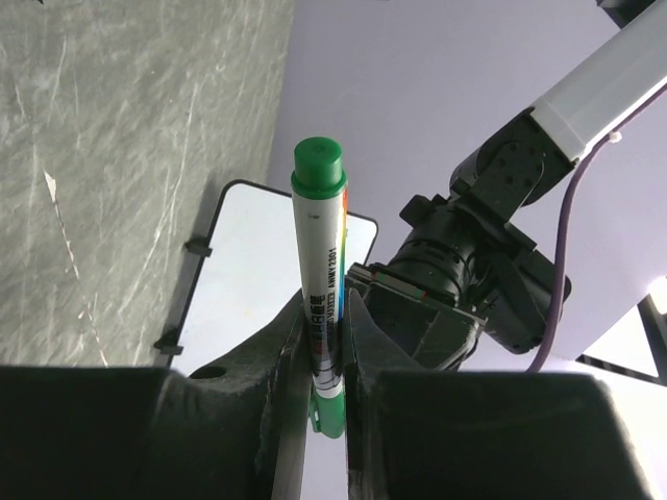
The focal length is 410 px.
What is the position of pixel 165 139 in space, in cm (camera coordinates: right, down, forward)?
(-17.0, -10.5, 39.3)

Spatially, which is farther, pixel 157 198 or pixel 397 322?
pixel 157 198

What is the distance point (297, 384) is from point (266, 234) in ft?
1.686

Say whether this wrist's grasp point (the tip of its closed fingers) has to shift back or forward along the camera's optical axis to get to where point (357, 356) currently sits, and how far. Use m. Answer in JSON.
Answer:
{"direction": "back", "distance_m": 0.063}

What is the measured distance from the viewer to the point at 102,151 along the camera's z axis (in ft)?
1.011

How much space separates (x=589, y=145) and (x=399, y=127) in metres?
0.501

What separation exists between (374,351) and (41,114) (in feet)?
0.855

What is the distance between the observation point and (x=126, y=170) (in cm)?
34.8

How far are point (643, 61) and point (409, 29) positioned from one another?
424mm

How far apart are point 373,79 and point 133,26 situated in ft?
1.607

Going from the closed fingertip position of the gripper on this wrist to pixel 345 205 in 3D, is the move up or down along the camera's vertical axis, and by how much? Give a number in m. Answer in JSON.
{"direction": "up", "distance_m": 0.028}

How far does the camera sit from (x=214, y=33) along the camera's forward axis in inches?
16.25

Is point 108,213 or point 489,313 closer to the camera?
point 489,313

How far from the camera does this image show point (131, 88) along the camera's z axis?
1.034 feet

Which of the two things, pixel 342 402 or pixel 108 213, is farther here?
pixel 108 213

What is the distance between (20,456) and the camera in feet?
0.099

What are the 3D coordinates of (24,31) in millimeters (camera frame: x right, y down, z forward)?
(-166, -113, 213)

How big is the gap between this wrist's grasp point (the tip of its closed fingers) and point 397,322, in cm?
7.8

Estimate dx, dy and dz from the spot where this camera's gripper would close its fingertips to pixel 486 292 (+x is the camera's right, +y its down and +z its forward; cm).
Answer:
(10.8, 1.3, 14.1)

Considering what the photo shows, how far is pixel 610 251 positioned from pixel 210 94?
31.77 inches

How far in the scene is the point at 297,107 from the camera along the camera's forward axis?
2.558 ft

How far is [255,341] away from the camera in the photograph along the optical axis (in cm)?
9.7

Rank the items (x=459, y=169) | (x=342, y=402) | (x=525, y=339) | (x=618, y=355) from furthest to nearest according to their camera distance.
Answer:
(x=618, y=355) > (x=459, y=169) > (x=525, y=339) > (x=342, y=402)

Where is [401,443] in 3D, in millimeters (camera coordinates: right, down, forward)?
(5, 15, 31)

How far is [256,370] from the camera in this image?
0.256 feet

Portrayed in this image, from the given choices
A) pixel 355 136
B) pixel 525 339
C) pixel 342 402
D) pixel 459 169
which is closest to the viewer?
pixel 342 402

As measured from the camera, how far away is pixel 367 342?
0.096m
